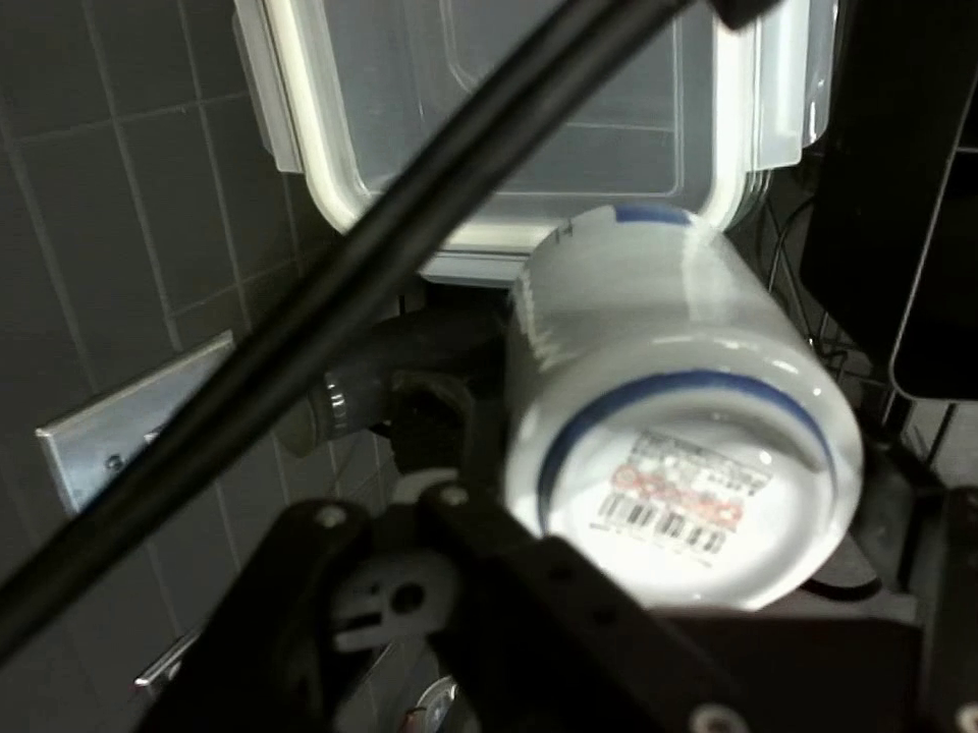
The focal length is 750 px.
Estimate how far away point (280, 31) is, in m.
0.303
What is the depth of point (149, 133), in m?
0.355
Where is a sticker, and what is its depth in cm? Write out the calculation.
Pixel: (682, 487)
Endpoints: (613, 475), (740, 518)
Apparent size = √((740 − 613)² + (518 − 475)²) = 134 px
Actual size ≈ 2.7 cm
Distance from the camera = focal length × actual size / apparent size = 750 × 2.7 / 134 = 15.1 cm
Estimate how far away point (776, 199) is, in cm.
38.4
